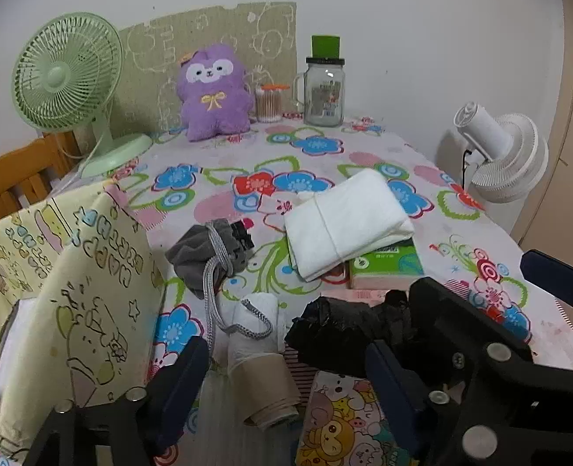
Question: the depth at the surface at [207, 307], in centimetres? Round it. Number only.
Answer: 17

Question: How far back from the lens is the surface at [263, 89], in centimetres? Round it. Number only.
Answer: 49

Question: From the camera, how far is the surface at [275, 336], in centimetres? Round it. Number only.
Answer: 14

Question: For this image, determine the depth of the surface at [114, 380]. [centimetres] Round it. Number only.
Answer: 10

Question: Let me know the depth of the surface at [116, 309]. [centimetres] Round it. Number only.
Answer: 12

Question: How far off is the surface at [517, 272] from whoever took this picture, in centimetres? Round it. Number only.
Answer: 20

